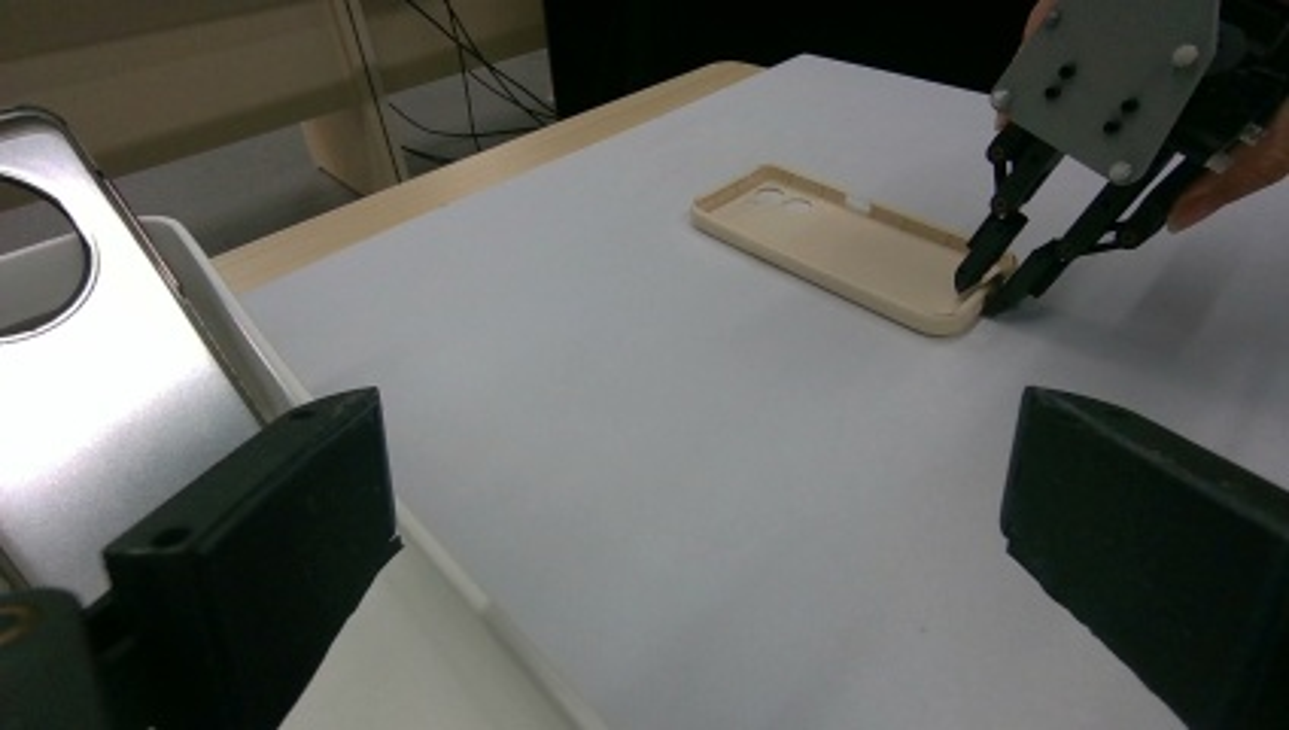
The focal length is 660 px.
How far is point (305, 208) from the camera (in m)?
1.856
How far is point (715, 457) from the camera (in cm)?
26.3
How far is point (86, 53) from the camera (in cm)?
119.2
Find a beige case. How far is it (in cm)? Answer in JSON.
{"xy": [880, 257], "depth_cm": 36.3}
